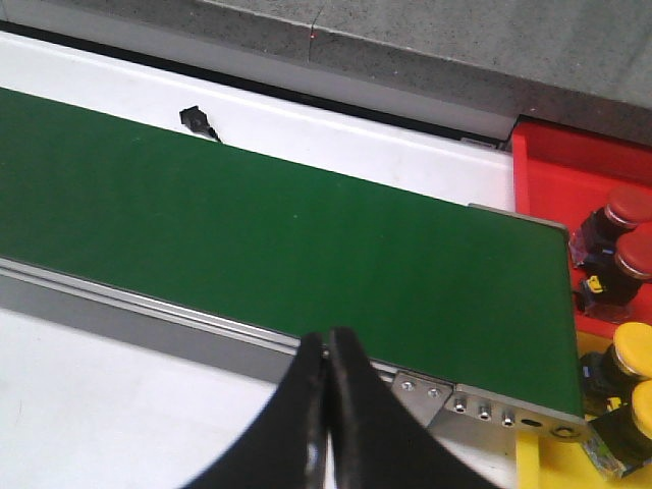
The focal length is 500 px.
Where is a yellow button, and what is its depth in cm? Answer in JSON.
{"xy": [633, 336], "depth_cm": 31.7}
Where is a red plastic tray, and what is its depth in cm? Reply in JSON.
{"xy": [566, 168], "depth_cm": 53.3}
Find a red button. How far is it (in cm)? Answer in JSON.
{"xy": [630, 203], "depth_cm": 39.8}
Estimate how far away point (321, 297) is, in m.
0.32
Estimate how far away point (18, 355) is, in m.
0.34
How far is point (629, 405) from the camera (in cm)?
31.2
